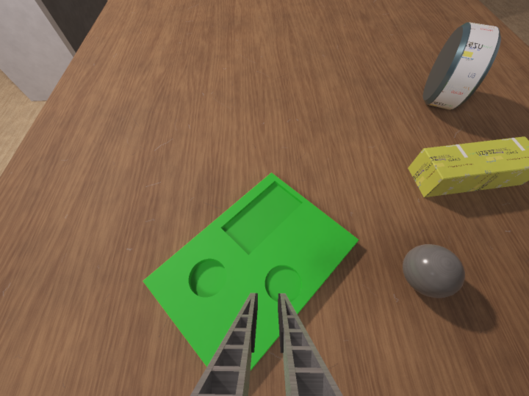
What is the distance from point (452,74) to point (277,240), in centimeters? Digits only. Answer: 25.0
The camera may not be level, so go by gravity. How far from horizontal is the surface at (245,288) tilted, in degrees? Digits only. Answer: 0
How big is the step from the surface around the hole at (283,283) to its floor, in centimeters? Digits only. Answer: 0.4
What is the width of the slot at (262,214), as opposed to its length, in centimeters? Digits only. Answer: 3.6
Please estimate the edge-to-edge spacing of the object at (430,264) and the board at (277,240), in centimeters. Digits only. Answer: 3.6
